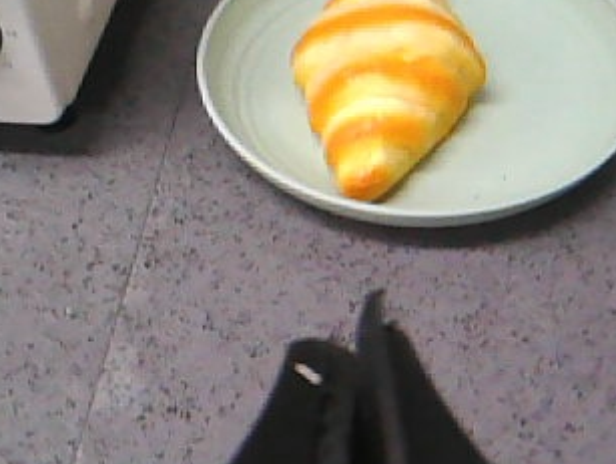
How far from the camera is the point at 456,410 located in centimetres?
34.8

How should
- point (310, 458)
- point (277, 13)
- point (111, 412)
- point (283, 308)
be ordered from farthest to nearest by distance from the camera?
point (277, 13) → point (283, 308) → point (111, 412) → point (310, 458)

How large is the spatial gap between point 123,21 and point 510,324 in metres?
0.253

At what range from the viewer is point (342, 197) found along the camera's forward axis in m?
0.397

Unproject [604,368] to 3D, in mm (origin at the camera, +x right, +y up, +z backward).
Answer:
(106, -48, -356)

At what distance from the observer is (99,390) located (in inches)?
14.18

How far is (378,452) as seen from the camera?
8.9 centimetres

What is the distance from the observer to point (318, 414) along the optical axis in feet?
0.310

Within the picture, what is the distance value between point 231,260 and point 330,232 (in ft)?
0.135

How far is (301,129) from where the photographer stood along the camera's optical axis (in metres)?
0.432

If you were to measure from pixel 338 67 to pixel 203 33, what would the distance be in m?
0.075

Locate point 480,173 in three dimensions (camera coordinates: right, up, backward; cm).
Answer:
(7.2, 2.4, -41.0)

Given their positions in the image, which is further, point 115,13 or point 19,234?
point 115,13

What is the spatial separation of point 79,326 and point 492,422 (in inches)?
6.12

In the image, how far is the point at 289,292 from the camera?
0.384 metres

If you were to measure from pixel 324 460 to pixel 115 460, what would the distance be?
0.886ft

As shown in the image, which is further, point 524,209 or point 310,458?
point 524,209

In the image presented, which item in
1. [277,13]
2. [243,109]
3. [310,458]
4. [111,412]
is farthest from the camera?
[277,13]

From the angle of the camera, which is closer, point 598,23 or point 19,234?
point 19,234

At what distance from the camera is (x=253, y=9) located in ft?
1.535

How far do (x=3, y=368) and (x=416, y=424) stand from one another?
0.303 meters

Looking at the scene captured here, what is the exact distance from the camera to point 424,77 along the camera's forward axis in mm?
399

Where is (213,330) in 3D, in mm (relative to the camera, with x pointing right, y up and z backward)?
(-35, -36, -374)
